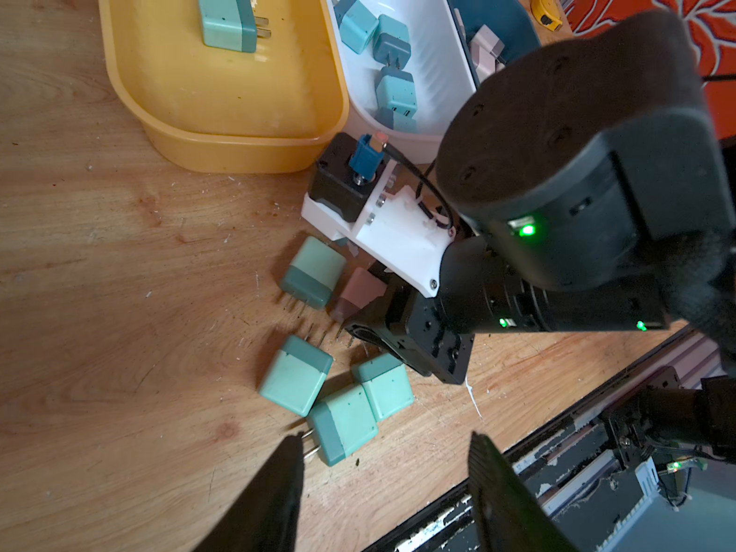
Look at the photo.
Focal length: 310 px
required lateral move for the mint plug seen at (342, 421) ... left
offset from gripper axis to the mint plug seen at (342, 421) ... left by 3.1 centimetres, down by 11.4 centimetres
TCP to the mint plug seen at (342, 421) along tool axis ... 10.1 centimetres
